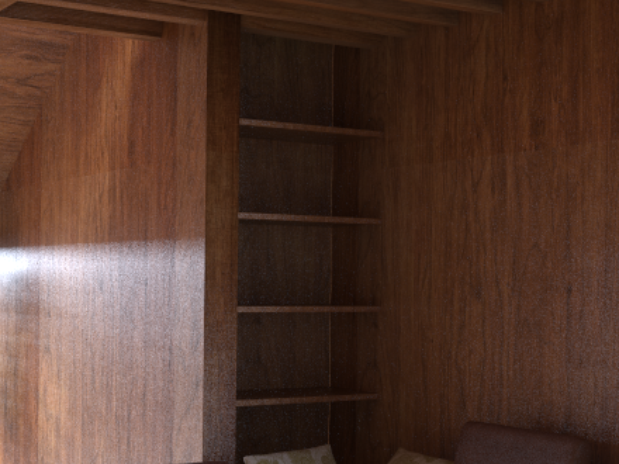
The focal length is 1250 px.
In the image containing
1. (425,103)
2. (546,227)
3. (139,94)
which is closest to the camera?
(546,227)

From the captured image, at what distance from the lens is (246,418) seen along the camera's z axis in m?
5.51

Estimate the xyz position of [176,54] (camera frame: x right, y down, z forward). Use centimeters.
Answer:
(-55, -74, 525)

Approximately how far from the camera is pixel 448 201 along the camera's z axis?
16.4ft

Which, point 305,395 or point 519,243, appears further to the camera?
point 305,395

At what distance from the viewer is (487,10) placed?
4.70 meters

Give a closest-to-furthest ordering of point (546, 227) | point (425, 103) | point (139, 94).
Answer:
1. point (546, 227)
2. point (425, 103)
3. point (139, 94)

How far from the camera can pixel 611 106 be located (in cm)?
422

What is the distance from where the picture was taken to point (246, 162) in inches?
219

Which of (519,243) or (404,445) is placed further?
(404,445)

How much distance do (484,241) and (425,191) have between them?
1.46 ft

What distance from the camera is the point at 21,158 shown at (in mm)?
6960

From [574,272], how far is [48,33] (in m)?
3.10

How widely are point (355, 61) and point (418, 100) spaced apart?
546 millimetres

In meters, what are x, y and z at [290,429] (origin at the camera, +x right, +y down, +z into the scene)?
(-0.08, 0.89, 5.62)

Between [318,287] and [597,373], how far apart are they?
179 cm

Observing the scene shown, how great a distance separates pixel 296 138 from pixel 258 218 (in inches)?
22.7

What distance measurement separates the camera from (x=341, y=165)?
18.7ft

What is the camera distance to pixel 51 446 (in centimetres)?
644

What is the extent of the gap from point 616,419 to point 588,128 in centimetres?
101

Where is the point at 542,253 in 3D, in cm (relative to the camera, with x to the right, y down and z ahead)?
(85, 8, 449)

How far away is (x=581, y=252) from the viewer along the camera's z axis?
432 centimetres
